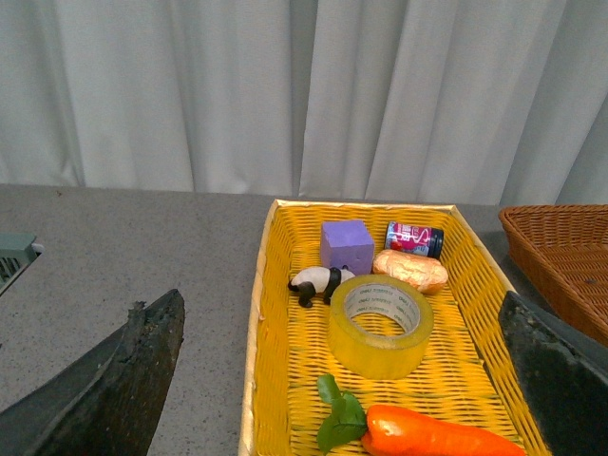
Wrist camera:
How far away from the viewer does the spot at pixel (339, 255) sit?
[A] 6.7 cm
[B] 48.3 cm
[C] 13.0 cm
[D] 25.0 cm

B

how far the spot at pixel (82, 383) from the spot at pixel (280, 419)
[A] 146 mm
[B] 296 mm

B

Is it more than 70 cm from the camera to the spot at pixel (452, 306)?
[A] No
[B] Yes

A

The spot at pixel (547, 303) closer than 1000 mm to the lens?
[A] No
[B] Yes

B

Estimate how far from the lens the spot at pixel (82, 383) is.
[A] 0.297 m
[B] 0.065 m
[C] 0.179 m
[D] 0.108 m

B

